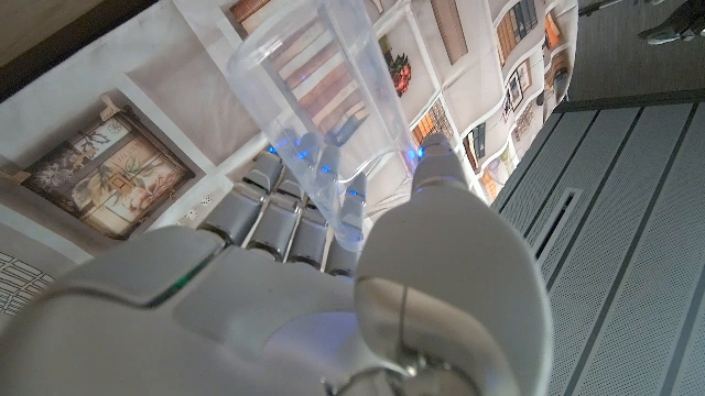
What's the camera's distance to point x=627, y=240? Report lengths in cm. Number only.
115.9
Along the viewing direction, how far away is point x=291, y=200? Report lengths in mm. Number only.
128
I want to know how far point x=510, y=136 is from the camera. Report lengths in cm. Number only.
81.4
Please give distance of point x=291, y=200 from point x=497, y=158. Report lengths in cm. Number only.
86.3
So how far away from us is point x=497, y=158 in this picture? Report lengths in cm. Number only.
80.3
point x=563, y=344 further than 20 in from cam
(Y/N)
Y
